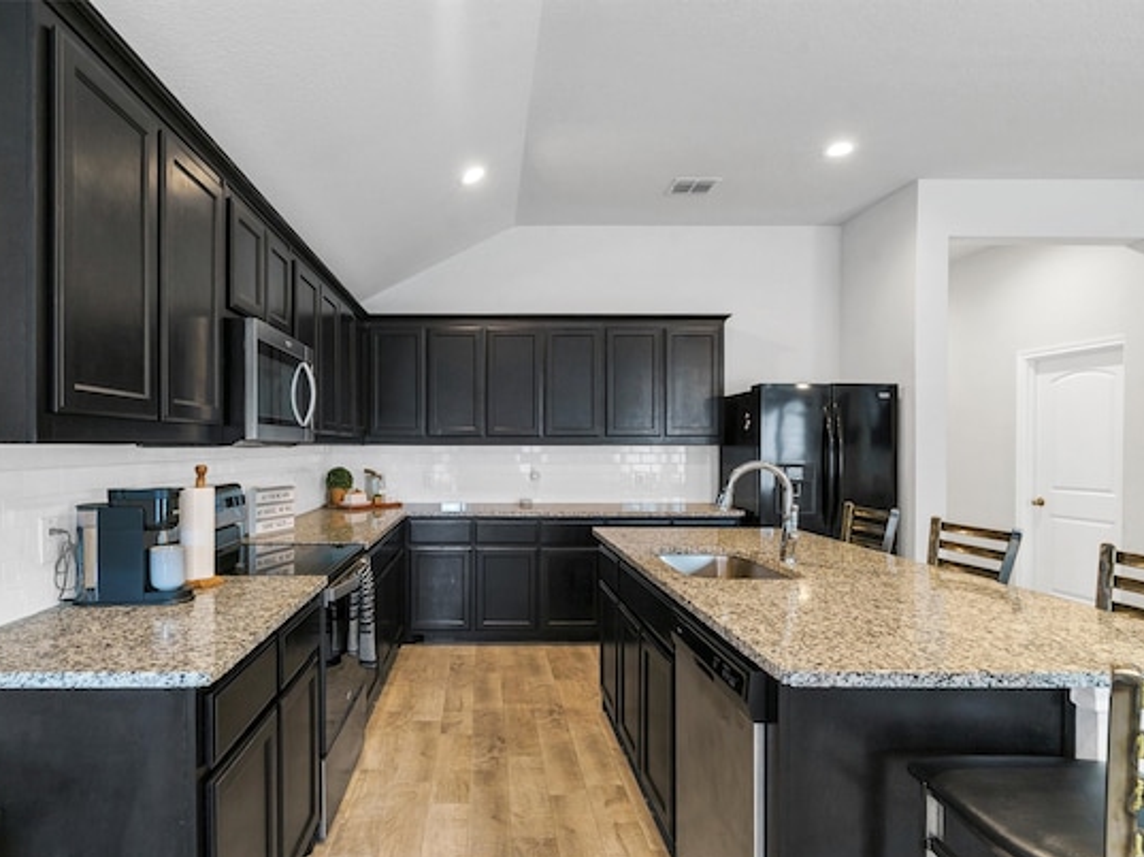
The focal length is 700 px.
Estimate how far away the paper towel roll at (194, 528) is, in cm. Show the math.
Edges: (197, 485), (196, 583)
Actual size ≈ 30.0 cm
Size in the image = √((197 − 196)² + (583 − 485)²) = 98 px
Distance = focal length × actual size / size in the image = 700 × 30.0 / 98 = 214.3 cm
